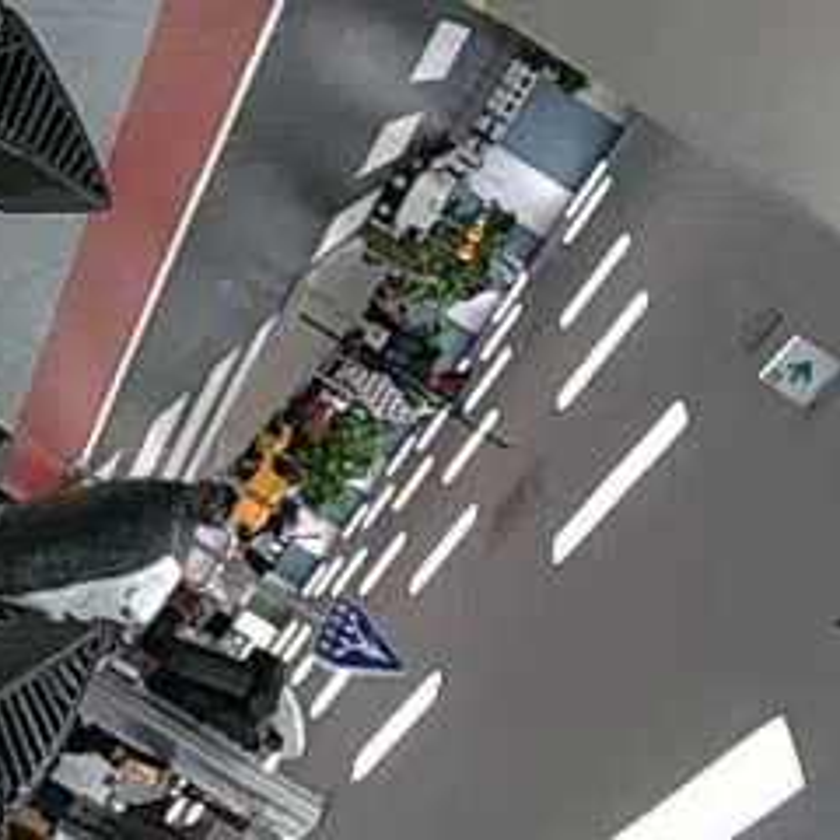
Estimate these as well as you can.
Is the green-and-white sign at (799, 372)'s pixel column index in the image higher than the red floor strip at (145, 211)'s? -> yes
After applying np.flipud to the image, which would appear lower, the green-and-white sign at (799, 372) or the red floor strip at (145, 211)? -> the red floor strip
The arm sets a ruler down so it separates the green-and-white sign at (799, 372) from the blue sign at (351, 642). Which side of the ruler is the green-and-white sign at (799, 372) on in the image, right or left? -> right
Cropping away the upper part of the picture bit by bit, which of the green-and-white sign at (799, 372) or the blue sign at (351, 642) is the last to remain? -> the blue sign
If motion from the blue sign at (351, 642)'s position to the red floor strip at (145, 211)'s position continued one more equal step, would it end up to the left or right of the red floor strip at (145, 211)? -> left
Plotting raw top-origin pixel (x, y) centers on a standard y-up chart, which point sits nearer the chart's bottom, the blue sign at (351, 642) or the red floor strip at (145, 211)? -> the red floor strip
